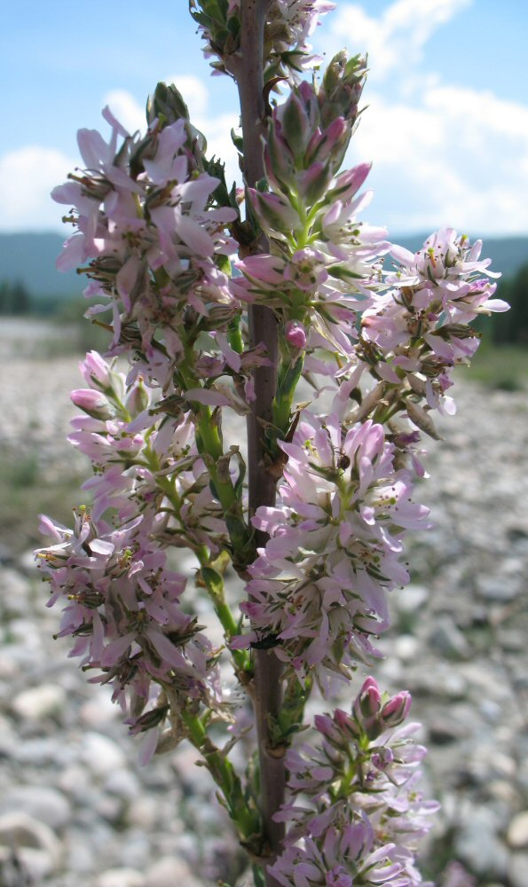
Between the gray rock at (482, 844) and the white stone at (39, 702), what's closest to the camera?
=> Should be the gray rock.
